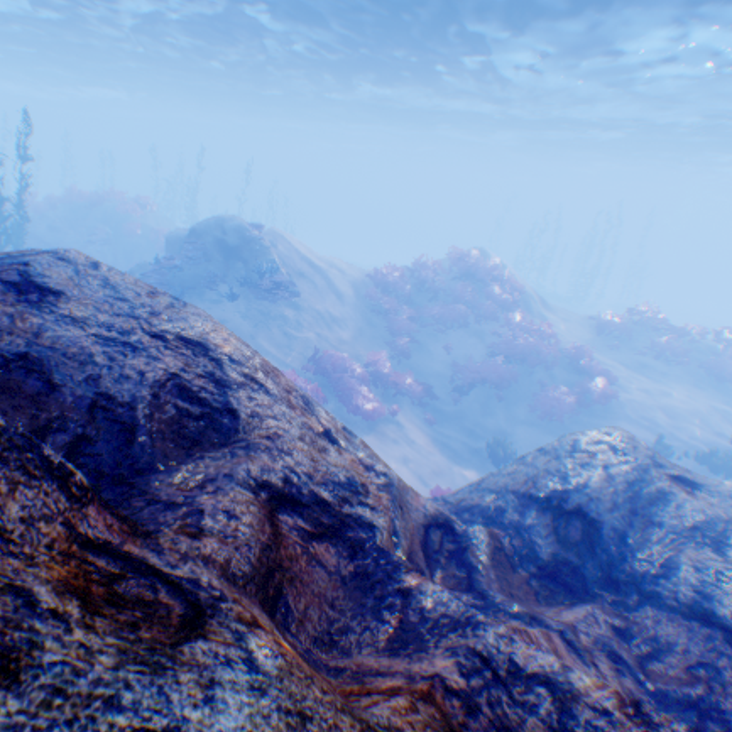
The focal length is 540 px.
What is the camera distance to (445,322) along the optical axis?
2105cm

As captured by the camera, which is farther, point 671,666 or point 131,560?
point 671,666

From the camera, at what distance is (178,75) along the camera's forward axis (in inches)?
1409

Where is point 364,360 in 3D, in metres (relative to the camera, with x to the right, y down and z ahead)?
(-0.15, -0.21, 17.92)

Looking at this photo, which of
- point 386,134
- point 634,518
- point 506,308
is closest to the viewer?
point 634,518

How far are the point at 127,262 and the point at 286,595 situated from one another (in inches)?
1087

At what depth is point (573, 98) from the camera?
98.0ft

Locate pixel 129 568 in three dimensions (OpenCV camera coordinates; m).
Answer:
(-0.87, 0.74, 1.93)

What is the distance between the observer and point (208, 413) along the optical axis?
3356 millimetres

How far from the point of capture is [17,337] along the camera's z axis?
9.42 feet

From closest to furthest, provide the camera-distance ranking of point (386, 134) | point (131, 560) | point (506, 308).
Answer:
point (131, 560), point (506, 308), point (386, 134)

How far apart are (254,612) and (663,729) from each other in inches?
79.4

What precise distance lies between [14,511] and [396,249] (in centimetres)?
7579

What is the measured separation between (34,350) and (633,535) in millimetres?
6231

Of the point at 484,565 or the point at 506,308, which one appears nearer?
the point at 484,565

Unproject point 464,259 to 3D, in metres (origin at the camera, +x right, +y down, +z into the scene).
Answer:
(3.89, -4.44, 22.67)

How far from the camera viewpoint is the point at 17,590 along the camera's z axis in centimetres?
147

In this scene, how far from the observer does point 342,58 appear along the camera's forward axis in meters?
26.5

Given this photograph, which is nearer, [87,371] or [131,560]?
[131,560]

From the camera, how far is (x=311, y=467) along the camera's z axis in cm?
351

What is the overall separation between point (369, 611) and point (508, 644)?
760mm

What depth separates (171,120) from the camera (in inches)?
2692

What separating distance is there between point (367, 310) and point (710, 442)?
1169 cm
